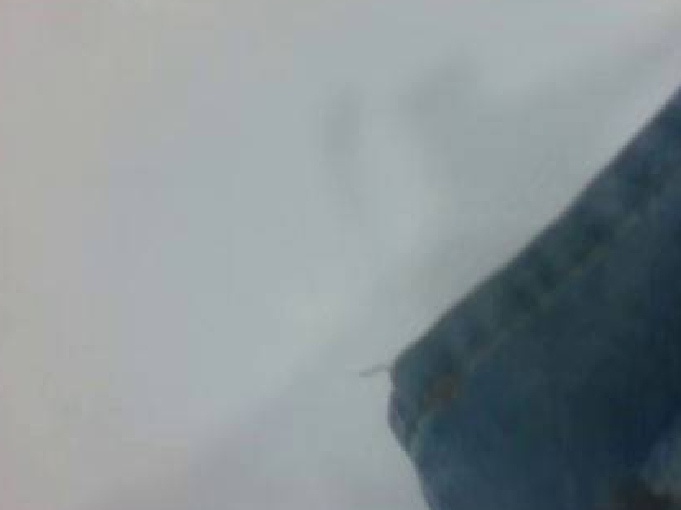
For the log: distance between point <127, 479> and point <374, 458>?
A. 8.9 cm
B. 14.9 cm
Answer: A. 8.9 cm
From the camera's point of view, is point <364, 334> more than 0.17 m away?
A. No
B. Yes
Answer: B. Yes
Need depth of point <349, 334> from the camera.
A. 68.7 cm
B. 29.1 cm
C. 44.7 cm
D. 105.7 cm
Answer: B. 29.1 cm
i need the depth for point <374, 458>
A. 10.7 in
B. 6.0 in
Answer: A. 10.7 in
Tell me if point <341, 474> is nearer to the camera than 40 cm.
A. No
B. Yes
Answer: B. Yes
